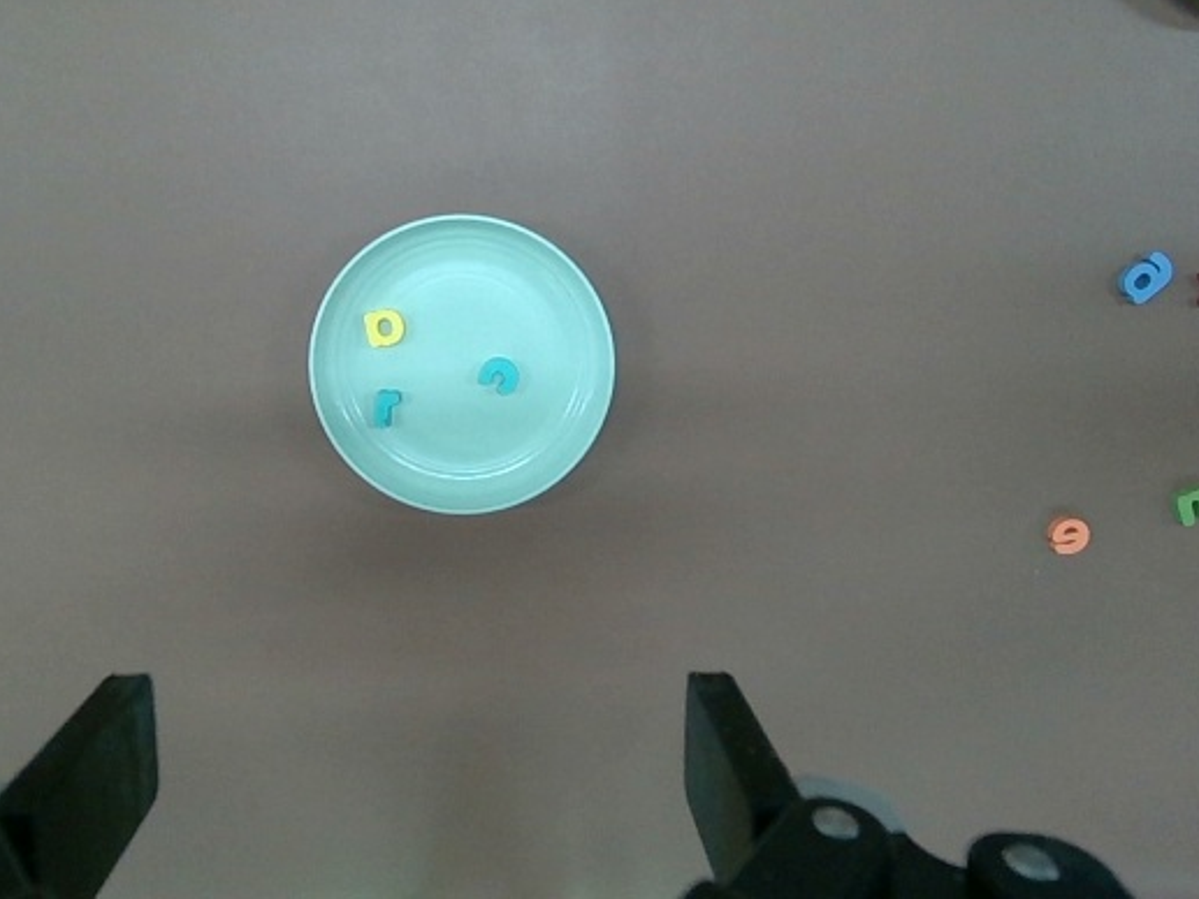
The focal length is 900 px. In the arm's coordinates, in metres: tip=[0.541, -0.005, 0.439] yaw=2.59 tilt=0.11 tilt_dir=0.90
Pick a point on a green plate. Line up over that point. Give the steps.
Green plate: pixel (460, 399)
Going straight down, the gripper lands at: (473, 317)
Error right in the picture ~ -0.010 m
Error up in the picture ~ -0.056 m
Picture right, in the arm's axes = (cos(yaw), sin(yaw)) = (cos(2.59), sin(2.59)) = (-0.852, 0.524)
Picture up, in the arm's axes = (-sin(yaw), cos(yaw)) = (-0.524, -0.852)
Move = error right * picture right + error up * picture up = -0.010 * (-0.852, 0.524) + (-0.056) * (-0.524, -0.852) = (0.038, 0.042) m
New position = tip + move = (0.541, -0.005) + (0.038, 0.042) = (0.579, 0.037) m
Length of the move = sqrt(0.038**2 + 0.042**2) = 0.057 m
Lined up before moving (within 0.02 m)? 0.057 >= 0.02, so no
